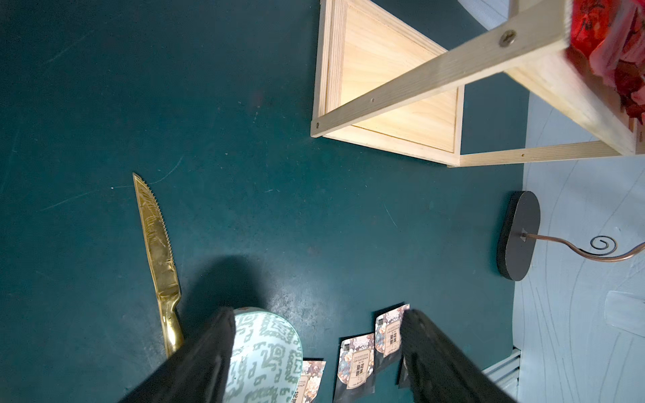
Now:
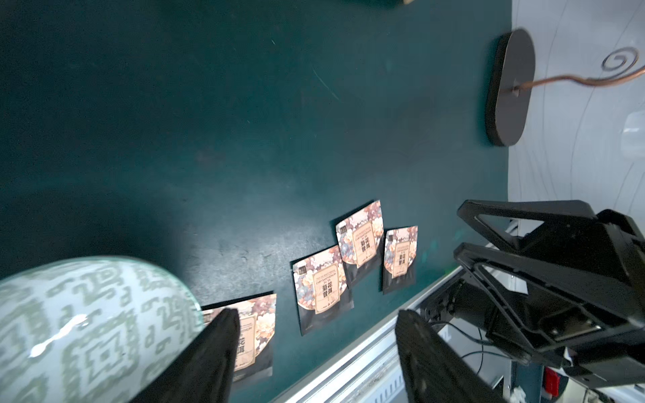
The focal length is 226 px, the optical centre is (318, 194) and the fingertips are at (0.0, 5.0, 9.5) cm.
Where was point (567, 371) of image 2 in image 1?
out of view
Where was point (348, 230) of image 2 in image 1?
[383, 323]
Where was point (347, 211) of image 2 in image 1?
[385, 307]
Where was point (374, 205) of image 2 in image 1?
[405, 307]
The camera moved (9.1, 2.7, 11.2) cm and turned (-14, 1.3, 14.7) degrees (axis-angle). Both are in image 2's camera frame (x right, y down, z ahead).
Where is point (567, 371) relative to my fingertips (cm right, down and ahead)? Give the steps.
Match in image 1: out of view, so can't triangulate
Depth by eye ≈ 19.5 cm
Right of the camera ≈ 21.5 cm
Down from the camera ≈ 14.4 cm
From the fingertips = (right, down, depth) − fingertips = (21.5, 14.4, 19.5) − (0.0, 5.0, 9.5) = (21.5, 9.4, 10.0) cm
Between the fingers? no
